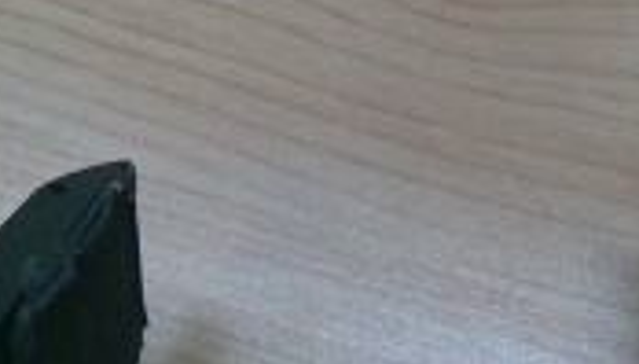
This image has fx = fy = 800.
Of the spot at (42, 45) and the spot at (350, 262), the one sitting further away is the spot at (42, 45).
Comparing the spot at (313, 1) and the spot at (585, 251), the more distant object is the spot at (313, 1).
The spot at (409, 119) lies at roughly 0.13 m from the camera.
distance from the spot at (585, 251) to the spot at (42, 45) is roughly 0.10 m
